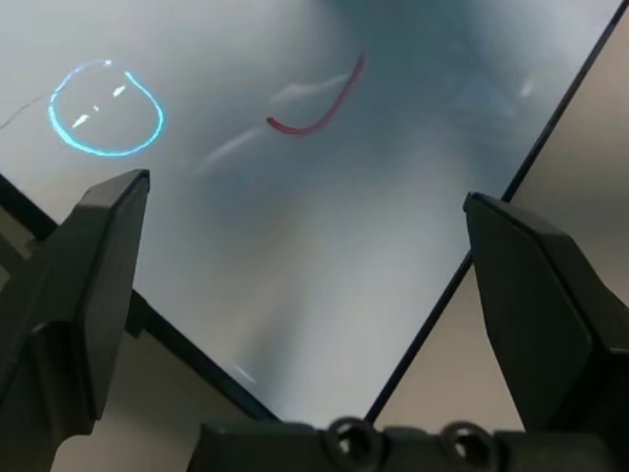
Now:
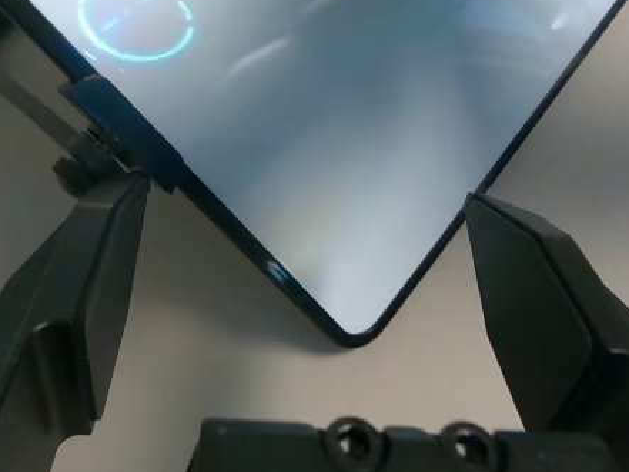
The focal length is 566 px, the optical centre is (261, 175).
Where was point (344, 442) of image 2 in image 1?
on the gripper
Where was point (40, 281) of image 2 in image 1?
on the gripper
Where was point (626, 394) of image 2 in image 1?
on the gripper
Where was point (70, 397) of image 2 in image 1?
on the gripper
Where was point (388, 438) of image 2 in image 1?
on the gripper
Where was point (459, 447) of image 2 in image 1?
on the gripper
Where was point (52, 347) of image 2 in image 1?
on the gripper
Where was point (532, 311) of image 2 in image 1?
on the gripper
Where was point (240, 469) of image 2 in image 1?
on the gripper
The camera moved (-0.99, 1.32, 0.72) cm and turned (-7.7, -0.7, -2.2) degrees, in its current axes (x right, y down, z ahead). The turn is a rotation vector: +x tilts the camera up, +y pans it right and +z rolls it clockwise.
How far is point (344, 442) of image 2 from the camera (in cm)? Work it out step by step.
Match in image 1: it moves with the camera, so can't triangulate
Estimated depth ≈ 6.2 cm
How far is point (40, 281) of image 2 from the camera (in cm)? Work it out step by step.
Match in image 1: it moves with the camera, so can't triangulate
Estimated depth ≈ 8.3 cm
